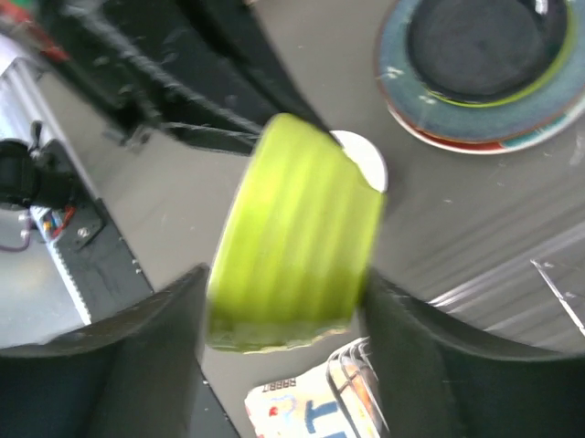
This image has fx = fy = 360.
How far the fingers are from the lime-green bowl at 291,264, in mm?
about 33 mm

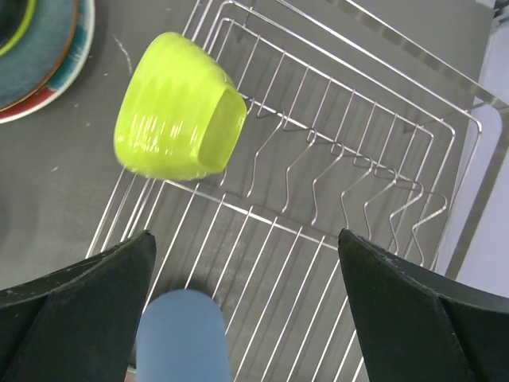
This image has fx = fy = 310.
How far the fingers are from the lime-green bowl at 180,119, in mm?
about 88 mm

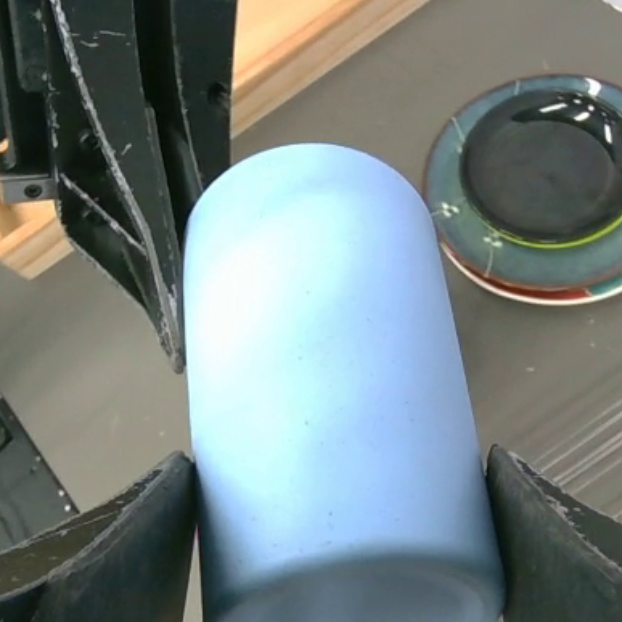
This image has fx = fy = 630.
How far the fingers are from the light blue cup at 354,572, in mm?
about 40 mm

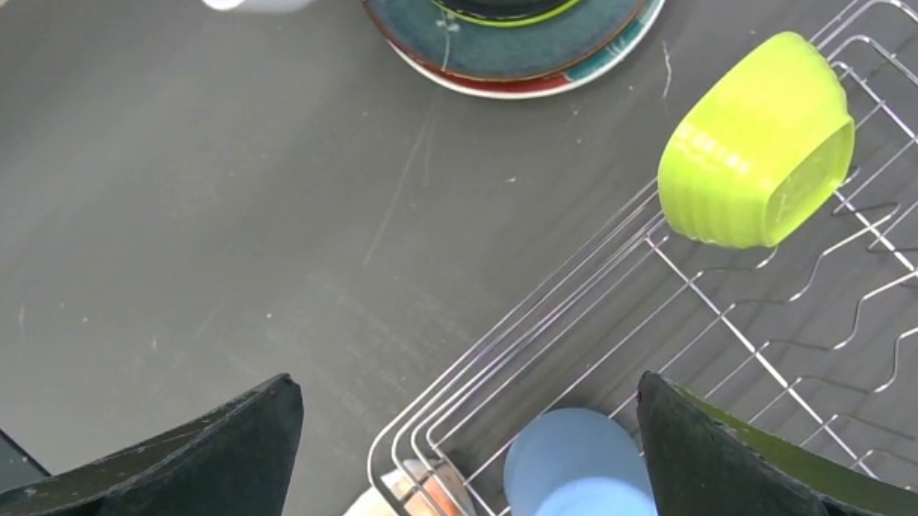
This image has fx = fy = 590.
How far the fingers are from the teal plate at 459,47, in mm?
about 312 mm

